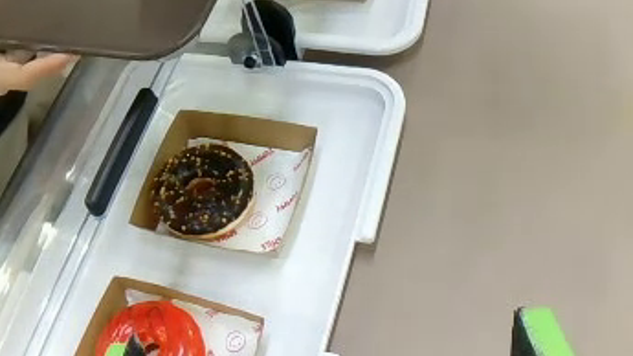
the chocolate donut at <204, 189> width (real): 0.09m
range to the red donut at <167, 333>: 0.50m
